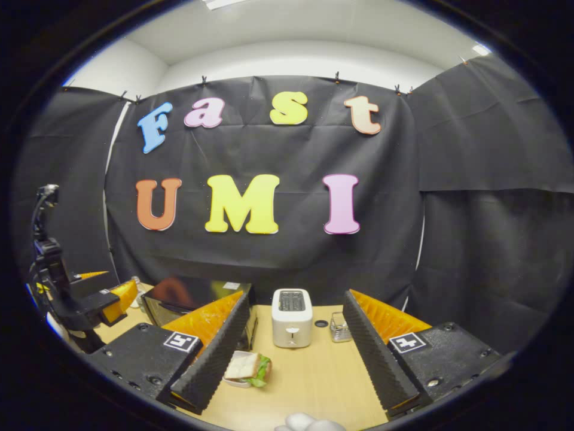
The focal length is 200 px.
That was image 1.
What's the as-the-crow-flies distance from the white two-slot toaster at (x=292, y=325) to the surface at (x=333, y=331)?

Approximately 0.171 metres.

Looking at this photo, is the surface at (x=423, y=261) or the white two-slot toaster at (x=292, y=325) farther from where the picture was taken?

The surface at (x=423, y=261).

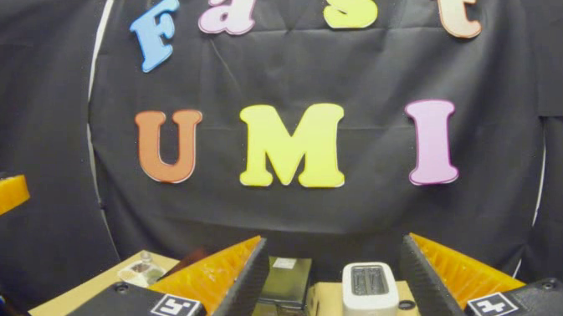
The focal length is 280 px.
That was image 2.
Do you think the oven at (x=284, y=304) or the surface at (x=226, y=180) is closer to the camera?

The oven at (x=284, y=304).

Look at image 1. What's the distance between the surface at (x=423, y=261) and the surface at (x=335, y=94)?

Approximately 1.159 metres.

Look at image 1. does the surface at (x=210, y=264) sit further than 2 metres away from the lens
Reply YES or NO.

NO.

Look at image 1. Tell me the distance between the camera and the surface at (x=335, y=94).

Approximately 0.883 metres.

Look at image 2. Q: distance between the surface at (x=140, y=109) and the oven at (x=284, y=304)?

Approximately 0.956 metres.

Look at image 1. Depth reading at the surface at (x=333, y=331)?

Approximately 0.522 metres.

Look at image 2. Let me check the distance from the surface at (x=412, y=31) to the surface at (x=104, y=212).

Approximately 1.604 metres.

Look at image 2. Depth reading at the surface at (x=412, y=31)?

Approximately 0.760 metres.

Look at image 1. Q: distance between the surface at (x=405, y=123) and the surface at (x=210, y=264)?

Approximately 1.398 metres.

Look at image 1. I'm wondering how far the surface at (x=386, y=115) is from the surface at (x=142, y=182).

Approximately 1.492 metres.

